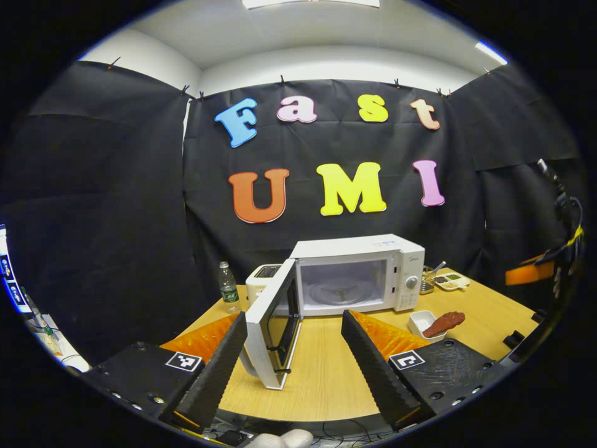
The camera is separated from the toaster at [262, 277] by 598 mm.
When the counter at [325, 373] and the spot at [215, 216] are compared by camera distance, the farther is the spot at [215, 216].
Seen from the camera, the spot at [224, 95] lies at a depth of 919 mm.
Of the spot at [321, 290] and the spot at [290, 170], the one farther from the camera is the spot at [290, 170].
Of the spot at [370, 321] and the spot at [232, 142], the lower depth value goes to the spot at [370, 321].
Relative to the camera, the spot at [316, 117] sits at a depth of 942 mm.
